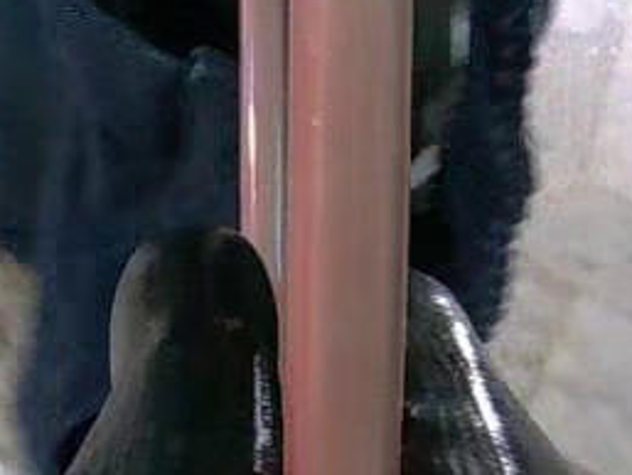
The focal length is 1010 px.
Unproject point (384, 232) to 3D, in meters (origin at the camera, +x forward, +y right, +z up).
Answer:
(0.060, 0.004, 0.000)

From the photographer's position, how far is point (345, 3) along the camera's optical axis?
0.195ft

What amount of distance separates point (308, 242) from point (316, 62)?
0.035 feet

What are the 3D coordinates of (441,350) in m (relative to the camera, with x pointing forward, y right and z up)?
(0.071, 0.009, -0.008)

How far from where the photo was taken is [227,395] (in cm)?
6.5

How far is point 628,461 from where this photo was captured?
0.835 m

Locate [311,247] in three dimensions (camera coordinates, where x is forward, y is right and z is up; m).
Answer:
(0.060, 0.000, -0.001)

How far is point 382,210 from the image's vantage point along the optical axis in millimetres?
59

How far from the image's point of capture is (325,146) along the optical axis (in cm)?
5.9

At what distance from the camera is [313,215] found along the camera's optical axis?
6.0 centimetres

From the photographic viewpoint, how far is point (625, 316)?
911mm

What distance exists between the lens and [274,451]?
6.3 centimetres

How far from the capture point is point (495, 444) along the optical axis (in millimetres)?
64
